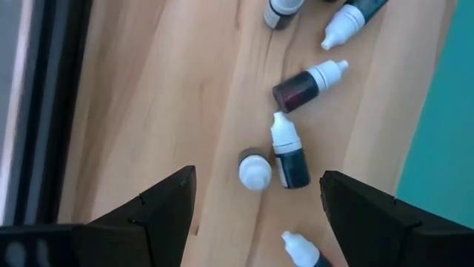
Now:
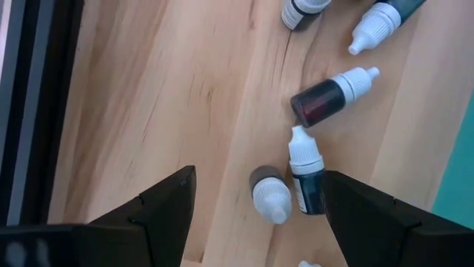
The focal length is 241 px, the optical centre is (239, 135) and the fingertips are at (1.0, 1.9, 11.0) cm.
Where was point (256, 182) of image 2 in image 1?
[243, 160]
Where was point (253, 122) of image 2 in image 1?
[240, 109]
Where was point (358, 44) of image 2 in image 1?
[329, 40]
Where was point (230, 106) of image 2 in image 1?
[220, 97]
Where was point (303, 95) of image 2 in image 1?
[283, 85]
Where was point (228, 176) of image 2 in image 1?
[219, 158]
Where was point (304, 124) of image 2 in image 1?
[284, 110]
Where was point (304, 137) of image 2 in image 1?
[284, 121]
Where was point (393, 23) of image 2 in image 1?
[358, 22]
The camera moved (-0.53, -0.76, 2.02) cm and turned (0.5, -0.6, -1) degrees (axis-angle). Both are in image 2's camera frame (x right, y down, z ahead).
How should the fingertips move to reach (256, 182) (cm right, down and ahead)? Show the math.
Same point in image 1: (243, 160)
Lens distortion: small
Corrected for the turn = (243, 160) rotated by (-0.5, 0.6, 1) degrees = (245, 162)
Shift in y = 162 - 182 = -20 px
Pixels from centre = 162 - 135 = 27 px
Depth = (focal length * move down - pixels from centre * move ahead) / shift = (241 * (-0.76) - 27 * 2.02) / (-20) = (-183.16 - 54.54) / (-20) = -237.7 / (-20) = 11.9 cm
Right of the camera = (x - centre x) * depth / focal length = (256 - 239) * 11.9 / 241 = 0.8 cm
Down from the camera = (y - centre y) * depth / focal length = (182 - 135) * 11.9 / 241 = 2.3 cm
From the fingertips = (right, down, depth) - fingertips = (0.8, 2.3, 11.9) - (1.0, 1.9, 11.0) = (-0.2, 0.4, 0.9) cm
Between the fingers? maybe
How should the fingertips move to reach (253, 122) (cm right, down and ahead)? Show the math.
Same point in image 1: (240, 109)
Lens distortion: small, but there's too little parallax to triangulate reliably
Depth by eye: about 13.9 cm
Right of the camera = (x - centre x) * depth / focal length = (253 - 239) * 13.9 / 241 = 0.8 cm
Down from the camera = (y - centre y) * depth / focal length = (122 - 135) * 13.9 / 241 = -0.7 cm
From the fingertips = (right, down, depth) - fingertips = (0.8, -0.7, 13.9) - (1.0, 1.9, 11.0) = (-0.2, -2.6, 2.9) cm
Between the fingers? no
